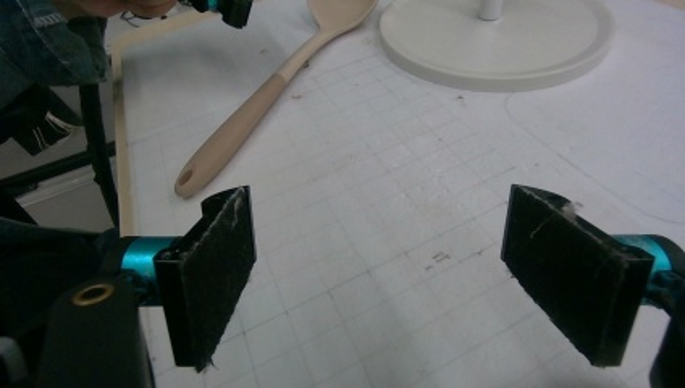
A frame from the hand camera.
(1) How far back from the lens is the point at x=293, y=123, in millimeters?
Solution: 284 millimeters from the camera.
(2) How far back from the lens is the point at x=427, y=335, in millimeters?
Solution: 169 millimeters from the camera.
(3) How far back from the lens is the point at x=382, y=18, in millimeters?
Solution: 356 millimeters from the camera.
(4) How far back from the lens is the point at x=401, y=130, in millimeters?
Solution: 264 millimeters from the camera.
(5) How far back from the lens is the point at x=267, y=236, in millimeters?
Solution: 217 millimeters from the camera.
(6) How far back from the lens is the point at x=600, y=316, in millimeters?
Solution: 69 millimeters from the camera.
